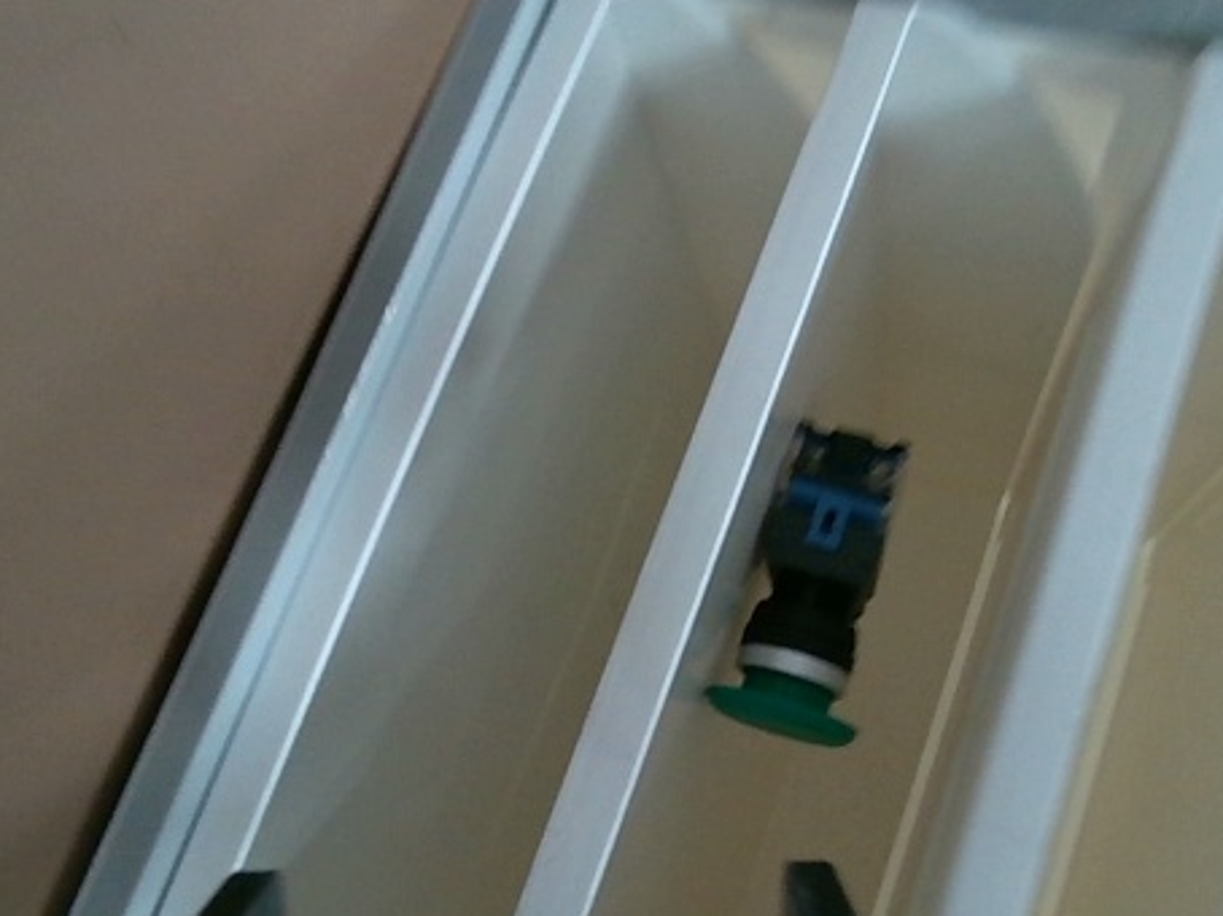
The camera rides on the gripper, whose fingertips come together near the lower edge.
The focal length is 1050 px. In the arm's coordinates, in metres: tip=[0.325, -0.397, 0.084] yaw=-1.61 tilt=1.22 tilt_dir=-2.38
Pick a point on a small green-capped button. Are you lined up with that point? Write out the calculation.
Small green-capped button: at (817, 596)
Going straight down, the gripper lands at: (110, 695)
Offset right in the picture: about 0.099 m
Offset up in the picture: about -0.024 m, after correcting for the viewing angle (in raw pixels, the point is above the landing spot)
Picture right, in the arm's axes = (cos(yaw), sin(yaw)) = (cos(-1.61), sin(-1.61)) = (-0.039, -0.999)
Picture up, in the arm's axes = (-sin(yaw), cos(yaw)) = (0.999, -0.039)
Move = offset right * picture right + offset up * picture up = 0.099 * (-0.039, -0.999) + (-0.024) * (0.999, -0.039) = (-0.028, -0.098) m
Goal = tip + move = (0.325, -0.397) + (-0.028, -0.098) = (0.297, -0.495) m
Distance to move = sqrt((-0.028)^2 + (-0.098)^2) = 0.102 m
Lined up (within 0.02 m)? 0.102 >= 0.02, so no
